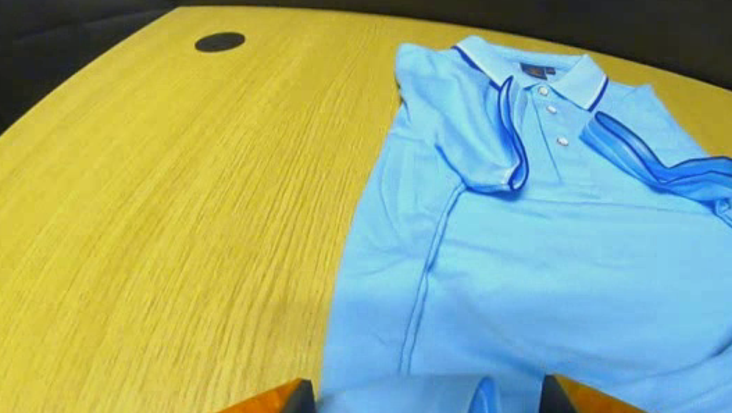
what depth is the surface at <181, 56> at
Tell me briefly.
In camera coordinates, the surface at <181, 56> has a depth of 38.7 cm.

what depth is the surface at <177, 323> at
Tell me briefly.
In camera coordinates, the surface at <177, 323> has a depth of 18.6 cm.

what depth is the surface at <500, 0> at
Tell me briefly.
In camera coordinates, the surface at <500, 0> has a depth of 44.9 cm.

